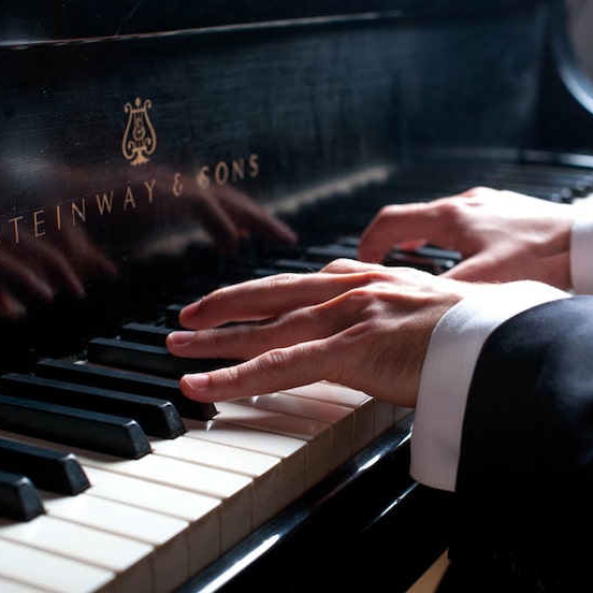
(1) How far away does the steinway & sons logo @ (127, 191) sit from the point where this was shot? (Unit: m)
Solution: 0.722 m
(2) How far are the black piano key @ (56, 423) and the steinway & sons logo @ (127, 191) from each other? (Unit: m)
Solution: 0.153 m
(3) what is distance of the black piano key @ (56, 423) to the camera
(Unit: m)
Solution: 0.610 m
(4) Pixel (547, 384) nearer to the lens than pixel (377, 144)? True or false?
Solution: true
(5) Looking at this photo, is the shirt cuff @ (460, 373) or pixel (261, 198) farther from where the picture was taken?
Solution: pixel (261, 198)
